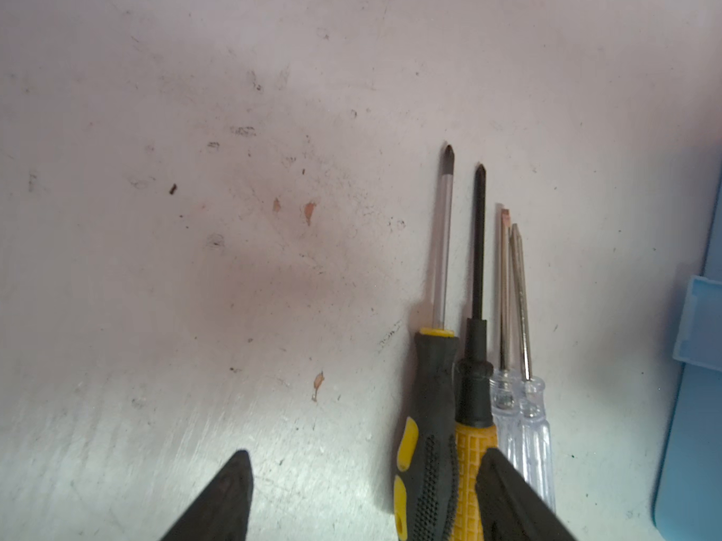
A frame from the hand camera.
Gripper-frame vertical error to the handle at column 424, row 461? Down by 3.4 centimeters.
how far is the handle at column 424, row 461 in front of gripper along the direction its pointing ~3.0 centimeters.
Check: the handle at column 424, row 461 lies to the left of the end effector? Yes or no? No.
